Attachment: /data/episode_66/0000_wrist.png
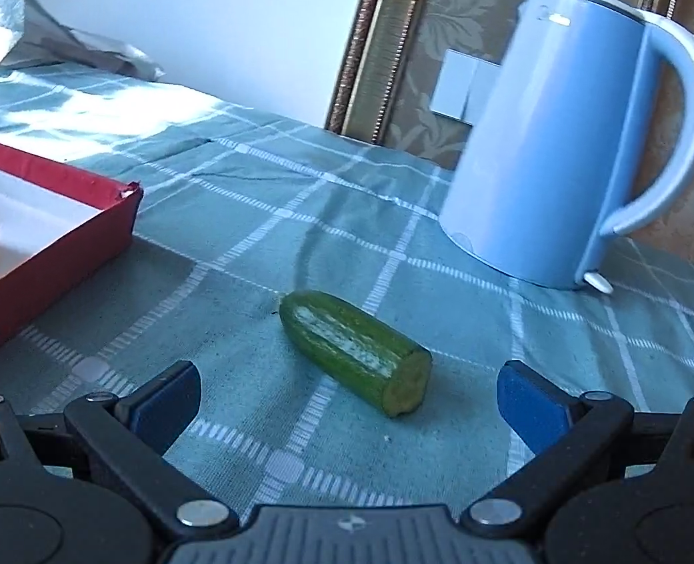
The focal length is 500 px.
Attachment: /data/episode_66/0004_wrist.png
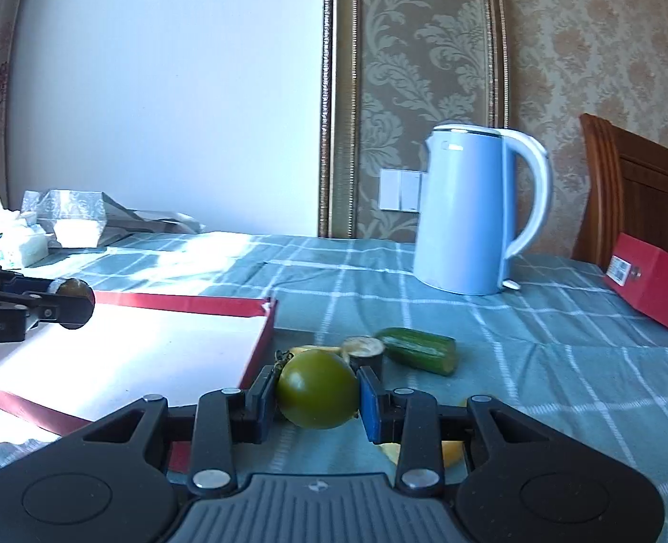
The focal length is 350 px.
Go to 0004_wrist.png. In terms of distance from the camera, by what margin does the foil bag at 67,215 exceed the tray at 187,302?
259mm
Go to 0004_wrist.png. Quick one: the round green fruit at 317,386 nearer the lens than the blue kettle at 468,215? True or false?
true
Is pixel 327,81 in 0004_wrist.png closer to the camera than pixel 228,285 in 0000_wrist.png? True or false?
false
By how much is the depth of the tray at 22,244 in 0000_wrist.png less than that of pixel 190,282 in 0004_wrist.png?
249mm
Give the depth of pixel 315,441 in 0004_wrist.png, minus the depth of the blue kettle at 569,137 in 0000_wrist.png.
-113mm
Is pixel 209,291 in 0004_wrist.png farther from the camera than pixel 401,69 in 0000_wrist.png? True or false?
false
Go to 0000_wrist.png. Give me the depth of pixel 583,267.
369mm
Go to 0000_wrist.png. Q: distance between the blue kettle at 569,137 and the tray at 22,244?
369mm
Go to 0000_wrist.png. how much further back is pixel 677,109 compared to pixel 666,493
533mm
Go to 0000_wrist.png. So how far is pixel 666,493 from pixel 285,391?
171mm
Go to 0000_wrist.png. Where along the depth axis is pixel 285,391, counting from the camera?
210mm
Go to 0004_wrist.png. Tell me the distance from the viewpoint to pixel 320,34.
668mm
